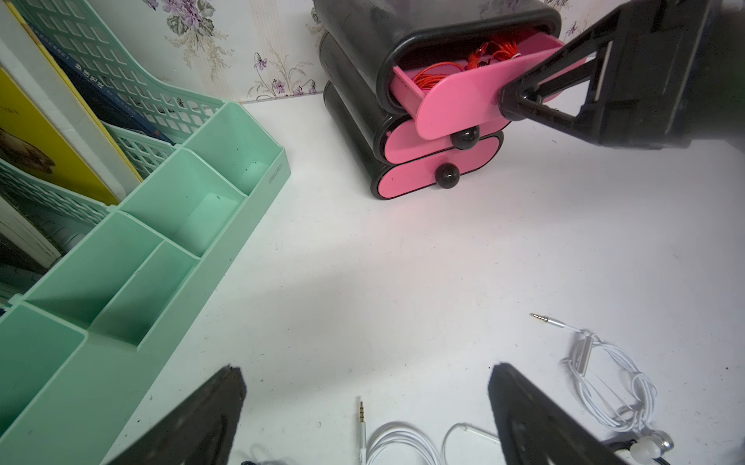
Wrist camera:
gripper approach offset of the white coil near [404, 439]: 2.3 inches
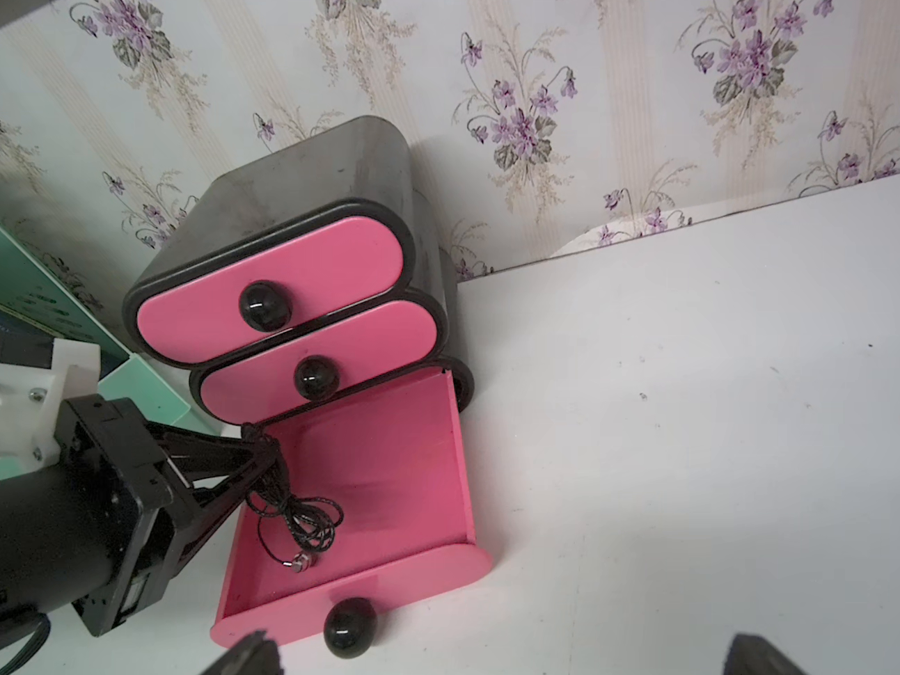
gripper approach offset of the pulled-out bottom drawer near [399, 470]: 9.4 inches
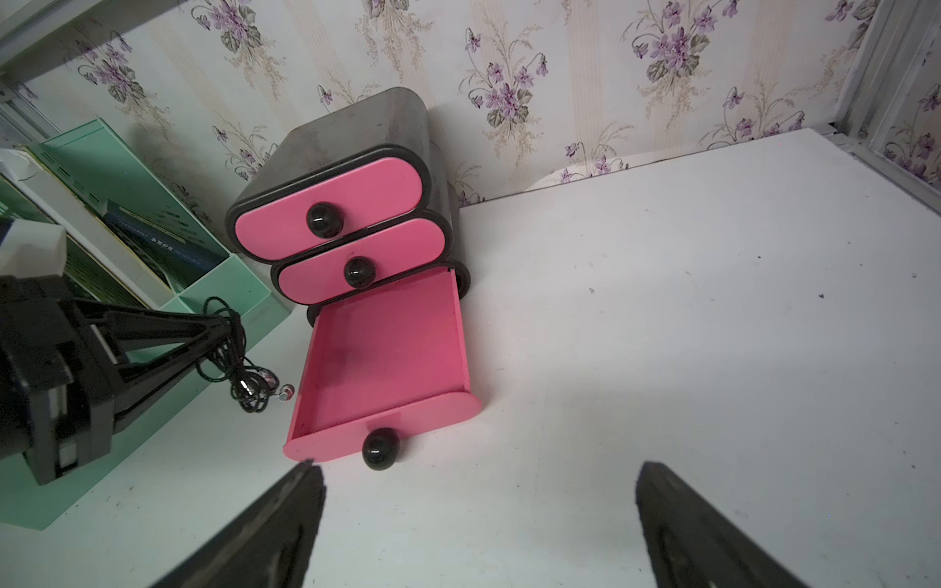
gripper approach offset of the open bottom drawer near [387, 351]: 9.3 inches
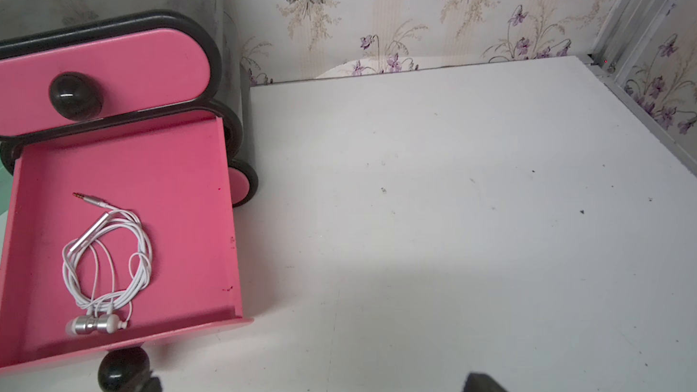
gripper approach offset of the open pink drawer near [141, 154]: 8.4 inches
